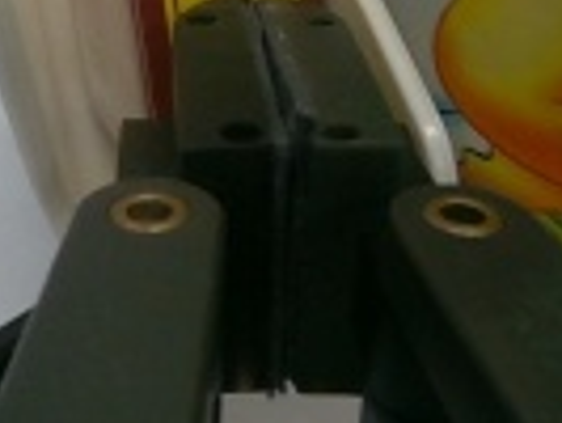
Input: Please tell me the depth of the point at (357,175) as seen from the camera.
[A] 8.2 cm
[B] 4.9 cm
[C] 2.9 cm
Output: A
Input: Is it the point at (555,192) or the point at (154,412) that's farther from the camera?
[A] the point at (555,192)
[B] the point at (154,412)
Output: A
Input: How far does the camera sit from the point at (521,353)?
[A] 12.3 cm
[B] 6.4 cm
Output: B
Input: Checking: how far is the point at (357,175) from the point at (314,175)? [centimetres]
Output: 0.4 cm
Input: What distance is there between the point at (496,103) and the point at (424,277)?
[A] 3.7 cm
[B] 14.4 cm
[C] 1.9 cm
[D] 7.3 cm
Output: A
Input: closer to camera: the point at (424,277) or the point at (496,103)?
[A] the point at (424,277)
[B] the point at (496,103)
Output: A
